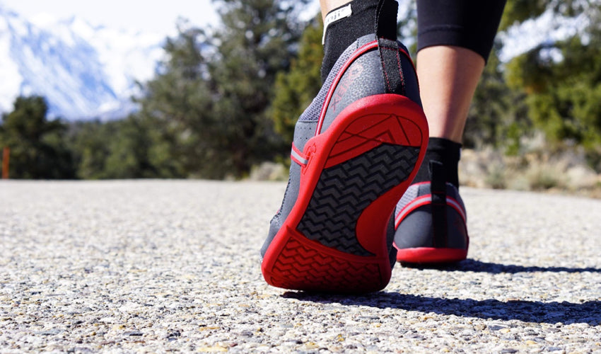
Input: Straight-line distance, the athletic shoe at pixel (x=348, y=175) to the red outsole at pixel (x=372, y=221)?
Output: roughly 46 mm
Input: Could you check if the athletic shoe at pixel (x=348, y=175) is closer to the camera than 850 mm? Return a boolean.
Output: true
Input: does the point at (x=450, y=194) sit closer to the lens than the point at (x=358, y=216) does
Return a boolean.
Output: false
Input: From the viewpoint of this shot, is the point at (x=298, y=226) under 1000 mm away? Return a boolean.
Output: true
Input: In terms of depth, which comes first from the camera: the point at (x=412, y=247) or the red outsole at pixel (x=372, y=221)?
Output: the red outsole at pixel (x=372, y=221)
